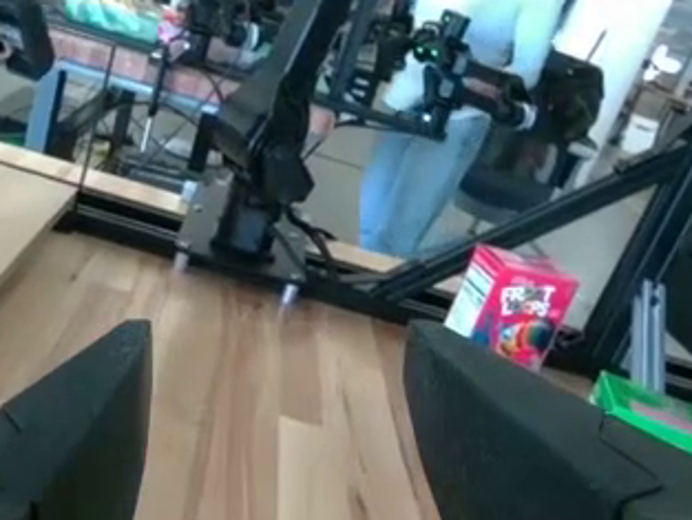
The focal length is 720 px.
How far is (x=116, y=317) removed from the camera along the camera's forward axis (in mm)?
539

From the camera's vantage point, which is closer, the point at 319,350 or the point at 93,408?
the point at 93,408

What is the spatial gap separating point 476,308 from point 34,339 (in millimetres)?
338

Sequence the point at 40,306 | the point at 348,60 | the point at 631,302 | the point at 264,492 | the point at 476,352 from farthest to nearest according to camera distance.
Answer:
1. the point at 348,60
2. the point at 631,302
3. the point at 40,306
4. the point at 264,492
5. the point at 476,352

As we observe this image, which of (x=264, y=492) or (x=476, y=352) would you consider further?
(x=264, y=492)

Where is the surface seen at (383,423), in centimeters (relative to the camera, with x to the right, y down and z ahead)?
(2.5, 12.0, 54.2)

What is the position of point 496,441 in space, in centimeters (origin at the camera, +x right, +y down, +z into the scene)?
(1.6, 2.0, 8.3)

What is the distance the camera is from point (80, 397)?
7.3cm

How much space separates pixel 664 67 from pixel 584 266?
4203 mm

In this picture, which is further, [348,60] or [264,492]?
[348,60]

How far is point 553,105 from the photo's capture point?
3.11 meters

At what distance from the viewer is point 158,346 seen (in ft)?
1.72

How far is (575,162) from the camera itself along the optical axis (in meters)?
3.38

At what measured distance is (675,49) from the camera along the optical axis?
173.45 inches

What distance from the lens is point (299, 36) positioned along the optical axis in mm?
620

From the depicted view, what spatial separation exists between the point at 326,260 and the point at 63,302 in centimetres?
26.9

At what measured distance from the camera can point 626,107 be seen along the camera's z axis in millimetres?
4500

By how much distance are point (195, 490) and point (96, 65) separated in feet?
4.84

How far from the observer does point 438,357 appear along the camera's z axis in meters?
0.10

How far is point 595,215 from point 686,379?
199mm

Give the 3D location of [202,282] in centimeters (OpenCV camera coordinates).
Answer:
(-13.3, 2.0, 64.6)

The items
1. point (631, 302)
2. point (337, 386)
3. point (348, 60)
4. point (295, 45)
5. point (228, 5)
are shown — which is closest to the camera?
point (337, 386)

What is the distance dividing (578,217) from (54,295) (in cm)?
46.2
